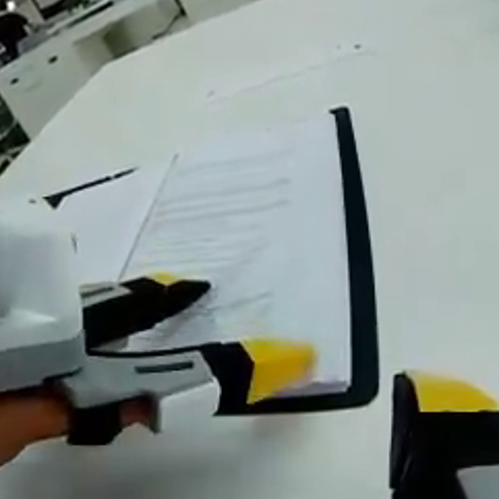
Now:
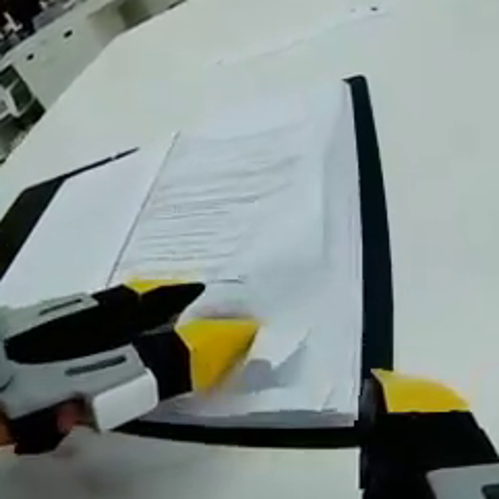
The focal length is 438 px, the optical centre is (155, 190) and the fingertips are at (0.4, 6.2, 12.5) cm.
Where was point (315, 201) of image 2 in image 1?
[304, 217]
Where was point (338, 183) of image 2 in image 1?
[324, 201]
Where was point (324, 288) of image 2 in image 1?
[315, 289]
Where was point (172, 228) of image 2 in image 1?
[175, 238]
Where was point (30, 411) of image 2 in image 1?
[97, 402]
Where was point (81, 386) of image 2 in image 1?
[149, 385]
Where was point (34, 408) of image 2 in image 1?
[101, 401]
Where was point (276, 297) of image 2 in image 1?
[274, 296]
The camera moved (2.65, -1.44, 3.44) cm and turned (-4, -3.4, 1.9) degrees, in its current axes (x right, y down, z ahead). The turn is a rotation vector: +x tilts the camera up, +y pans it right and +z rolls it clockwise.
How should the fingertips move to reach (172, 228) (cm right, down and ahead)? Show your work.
Match in image 1: (175, 238)
Lens distortion: small
Without the rotation = (175, 238) rotated by (4, 3.4, -1.9) degrees = (202, 206)
Shift in x = 202 - 172 = 30 px
Pixels from centre = 202 - 155 = 47 px
Depth = (focal length × move right - pixels from centre × move ahead) / shift = (438 × 2.65 - 47 × 3.44) / 30 = (1160.7 - 161.68) / 30 = 999.02 / 30 = 33.3 cm
Right of the camera = (x - centre x) × depth / focal length = (172 - 155) × 33.3 / 438 = 1.3 cm
Down from the camera = (y - centre y) × depth / focal length = (228 - 190) × 33.3 / 438 = 2.9 cm
Offset = (right, down, depth) - fingertips = (1.3, 2.9, 33.3) - (0.4, 6.2, 12.5) = (0.9, -3.3, 20.8) cm
Between the fingers? no
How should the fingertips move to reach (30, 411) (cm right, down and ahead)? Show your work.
Match in image 1: (97, 402)
Lens distortion: too large to triangulate
Depth by eye ≈ 15.9 cm
Right of the camera ≈ -5.2 cm
Down from the camera ≈ 9.1 cm
Offset = (right, down, depth) - fingertips = (-5.2, 9.1, 15.9) - (0.4, 6.2, 12.5) = (-5.6, 2.9, 3.4) cm
Between the fingers? no
